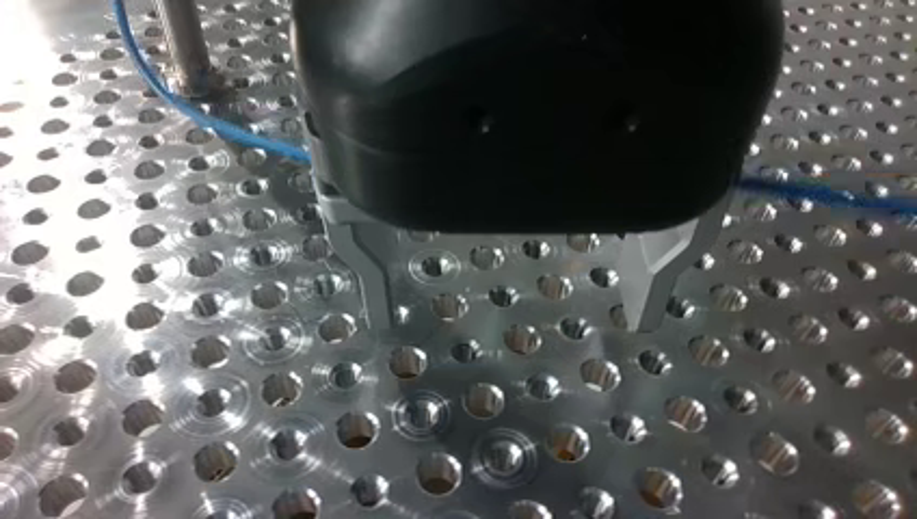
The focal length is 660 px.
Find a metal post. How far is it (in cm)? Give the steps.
Location: (195, 76)
Edges: (169, 51), (204, 40)
Apparent size = sqrt((204 - 169)^2 + (51 - 40)^2) = 37 px
Actual size: about 1.1 cm
Distance from the camera = focal length * actual size / apparent size = 660 * 1.1 / 37 = 19.6 cm
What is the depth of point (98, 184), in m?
0.189
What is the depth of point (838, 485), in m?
0.138
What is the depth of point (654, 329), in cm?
16.2
